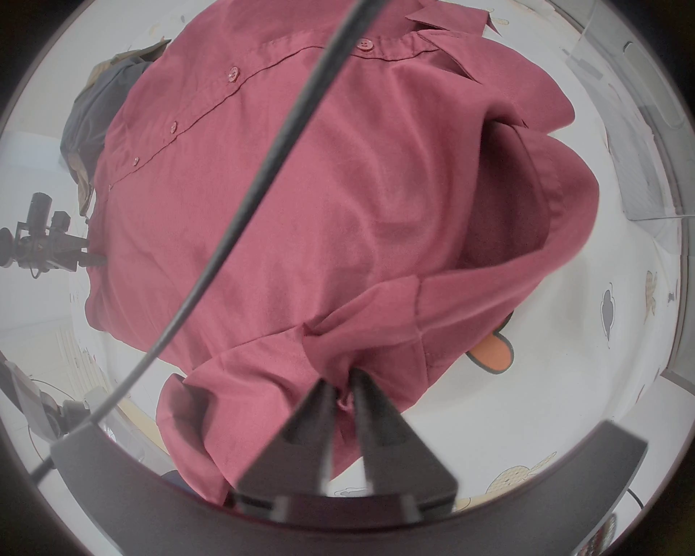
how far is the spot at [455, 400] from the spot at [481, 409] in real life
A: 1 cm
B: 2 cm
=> B: 2 cm
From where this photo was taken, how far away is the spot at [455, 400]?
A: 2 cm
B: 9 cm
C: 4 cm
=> B: 9 cm
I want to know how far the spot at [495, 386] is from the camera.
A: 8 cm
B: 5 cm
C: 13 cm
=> A: 8 cm
